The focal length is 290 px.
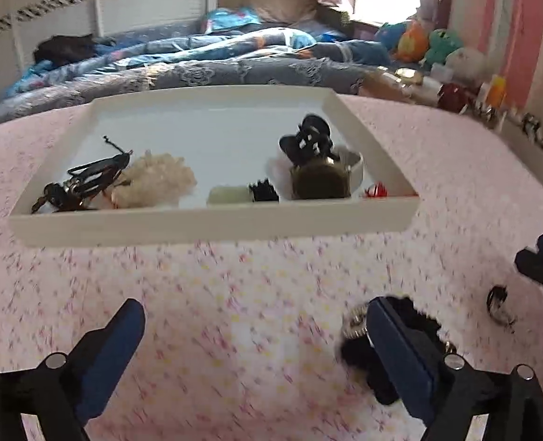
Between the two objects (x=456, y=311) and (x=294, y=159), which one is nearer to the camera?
(x=456, y=311)

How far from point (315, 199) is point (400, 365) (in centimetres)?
16.0

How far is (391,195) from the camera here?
24.7 cm

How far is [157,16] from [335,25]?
149.6 cm

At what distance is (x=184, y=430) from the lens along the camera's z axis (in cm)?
11.1

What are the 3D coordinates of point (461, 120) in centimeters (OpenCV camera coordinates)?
(38.6, -20.1, 46.9)

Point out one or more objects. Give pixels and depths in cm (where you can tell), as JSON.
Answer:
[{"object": "cream bead bracelet", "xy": [156, 179]}, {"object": "white tray", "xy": [207, 222], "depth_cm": 18.8}, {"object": "small dark ring", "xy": [500, 297]}, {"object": "black scrunchie", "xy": [357, 349], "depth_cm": 14.2}]

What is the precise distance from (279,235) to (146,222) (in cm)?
9.4

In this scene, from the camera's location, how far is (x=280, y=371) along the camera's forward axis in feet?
0.462

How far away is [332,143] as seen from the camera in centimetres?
22.8

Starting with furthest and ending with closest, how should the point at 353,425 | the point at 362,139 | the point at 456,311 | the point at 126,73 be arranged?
the point at 126,73
the point at 362,139
the point at 456,311
the point at 353,425

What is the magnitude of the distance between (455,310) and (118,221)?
0.246 m

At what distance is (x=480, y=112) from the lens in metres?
0.553

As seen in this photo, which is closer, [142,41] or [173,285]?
[173,285]

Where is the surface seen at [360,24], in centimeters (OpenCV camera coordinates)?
(61.4, -130.1, 154.1)

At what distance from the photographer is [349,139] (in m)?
0.322

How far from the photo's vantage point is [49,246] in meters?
0.181

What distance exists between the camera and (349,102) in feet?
1.419
